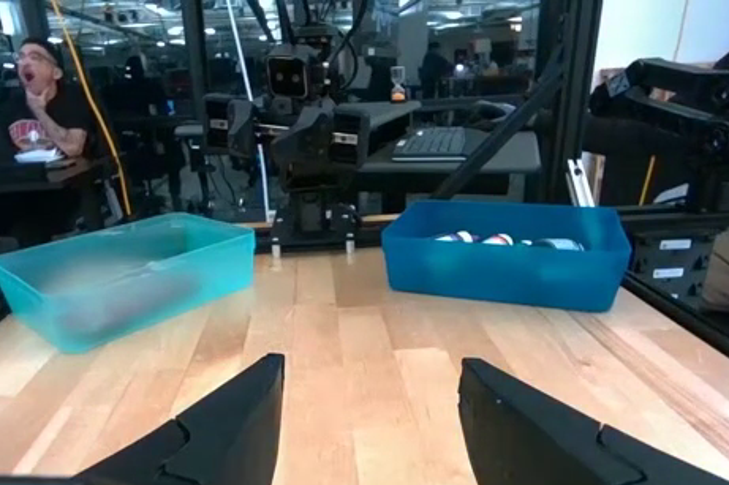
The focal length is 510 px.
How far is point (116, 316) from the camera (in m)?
0.523
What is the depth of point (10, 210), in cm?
206.0
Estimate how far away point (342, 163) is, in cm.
56.3
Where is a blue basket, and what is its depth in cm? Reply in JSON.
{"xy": [517, 275], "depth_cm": 54.4}
